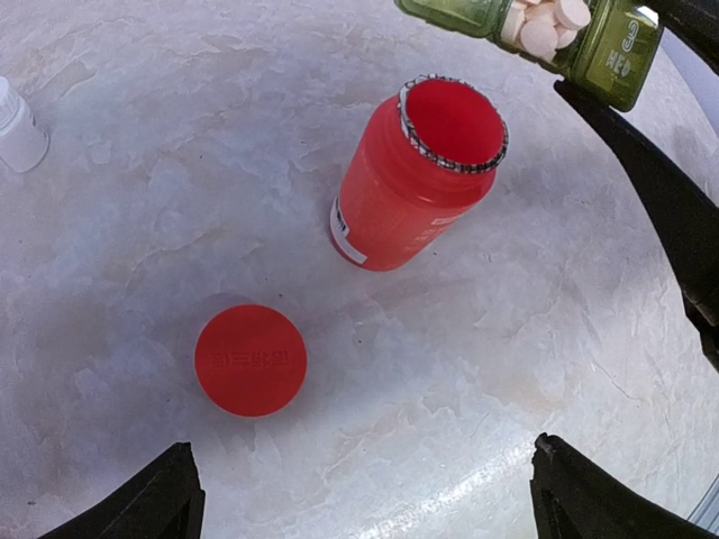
### Of the small white bottle at (24, 152) and the red cap at (251, 353), which one is farther from the gripper's fingertips?
small white bottle

### When the red bottle at (433, 146) is moved to the red cap at (251, 353), is the motion up or down in the image?
down

### left or right: the red bottle at (433, 146) position relative to gripper in the image?
right

